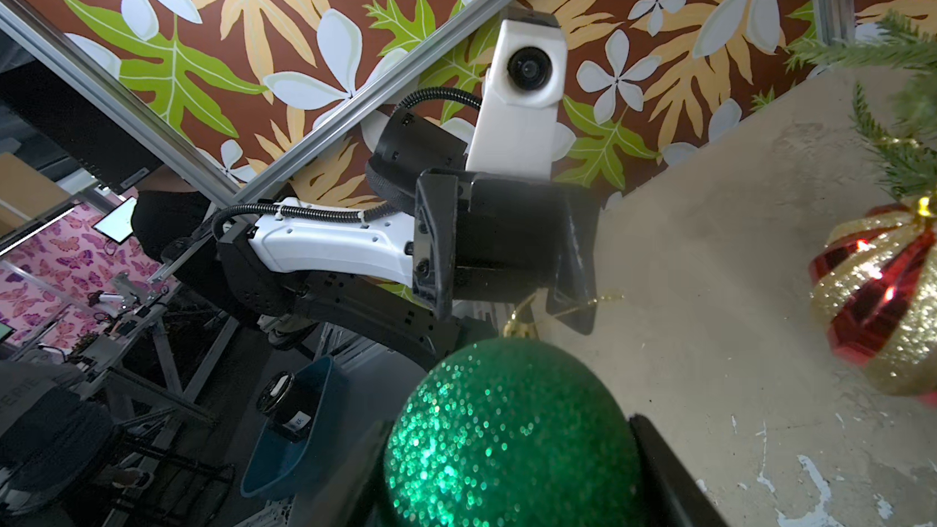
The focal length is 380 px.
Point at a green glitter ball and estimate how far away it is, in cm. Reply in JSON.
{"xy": [513, 464], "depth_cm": 6.5}
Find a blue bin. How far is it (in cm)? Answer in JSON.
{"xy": [271, 486], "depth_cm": 65.2}
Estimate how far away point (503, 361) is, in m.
0.08
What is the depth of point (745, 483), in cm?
36.0
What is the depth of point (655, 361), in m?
0.49
